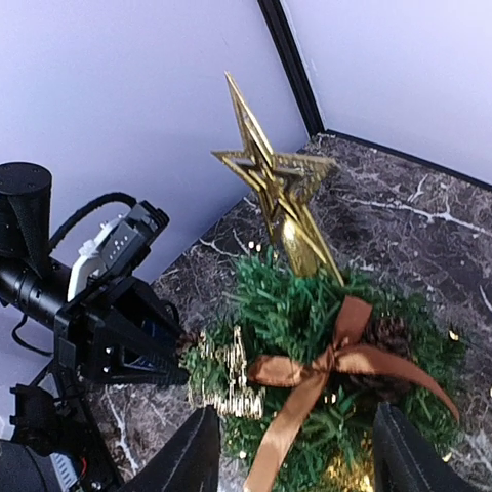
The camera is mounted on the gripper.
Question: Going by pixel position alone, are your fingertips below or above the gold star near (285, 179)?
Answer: Below.

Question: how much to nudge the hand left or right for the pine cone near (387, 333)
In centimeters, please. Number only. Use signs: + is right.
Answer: 4.0

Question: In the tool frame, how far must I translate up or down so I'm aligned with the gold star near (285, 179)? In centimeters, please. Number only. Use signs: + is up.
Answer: 5.3

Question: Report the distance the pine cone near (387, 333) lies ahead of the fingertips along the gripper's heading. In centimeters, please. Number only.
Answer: 5.3

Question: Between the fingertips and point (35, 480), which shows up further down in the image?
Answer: Point (35, 480).

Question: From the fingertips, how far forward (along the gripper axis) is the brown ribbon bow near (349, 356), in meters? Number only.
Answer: 0.044

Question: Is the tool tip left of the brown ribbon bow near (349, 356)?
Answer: Yes.

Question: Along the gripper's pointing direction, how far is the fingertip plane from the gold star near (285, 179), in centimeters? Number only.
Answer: 6.7

